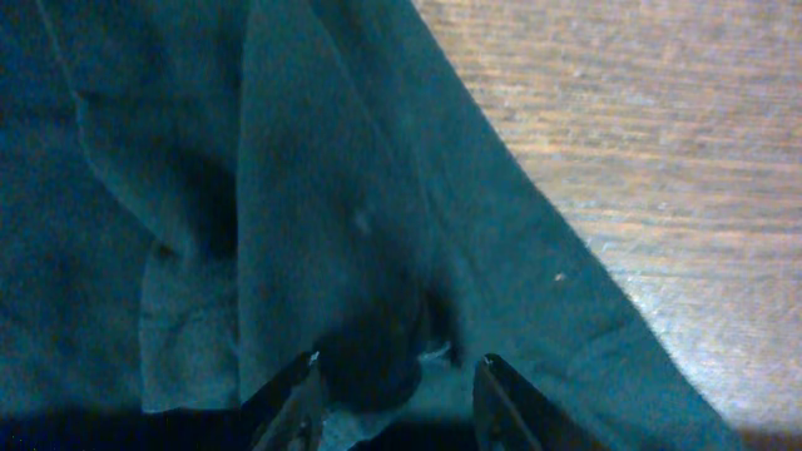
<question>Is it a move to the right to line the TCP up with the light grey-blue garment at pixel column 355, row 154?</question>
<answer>no</answer>
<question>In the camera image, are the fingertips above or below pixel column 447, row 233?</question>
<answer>The fingertips appear below pixel column 447, row 233 in the camera image.</answer>
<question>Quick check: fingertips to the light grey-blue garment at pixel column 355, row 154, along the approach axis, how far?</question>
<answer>Still 0.032 m.</answer>
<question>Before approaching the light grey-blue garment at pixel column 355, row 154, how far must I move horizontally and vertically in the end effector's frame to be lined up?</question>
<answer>Move the gripper 0.011 m left and 0.044 m up.</answer>
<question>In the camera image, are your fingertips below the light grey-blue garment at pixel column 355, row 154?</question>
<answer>Yes.</answer>
